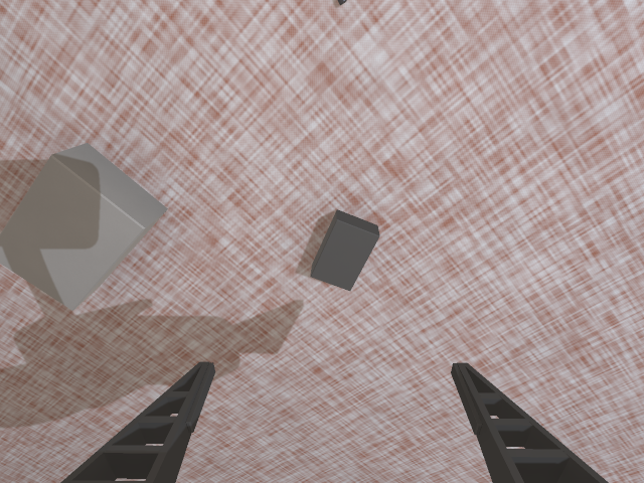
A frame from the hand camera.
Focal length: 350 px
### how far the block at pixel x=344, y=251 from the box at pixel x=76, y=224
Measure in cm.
15.1 cm.

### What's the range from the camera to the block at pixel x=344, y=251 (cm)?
21.1 cm.

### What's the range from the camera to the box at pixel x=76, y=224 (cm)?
19.6 cm.

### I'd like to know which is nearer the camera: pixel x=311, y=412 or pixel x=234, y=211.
Pixel x=234, y=211.

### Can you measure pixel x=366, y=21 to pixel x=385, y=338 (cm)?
20.2 cm.

